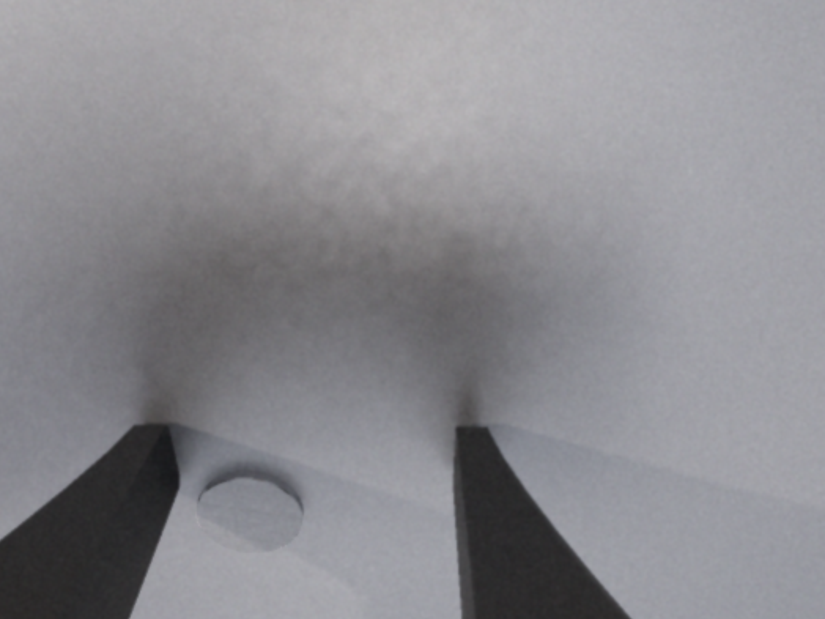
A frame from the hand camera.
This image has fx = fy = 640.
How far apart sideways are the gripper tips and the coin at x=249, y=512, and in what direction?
left 0.012 metres
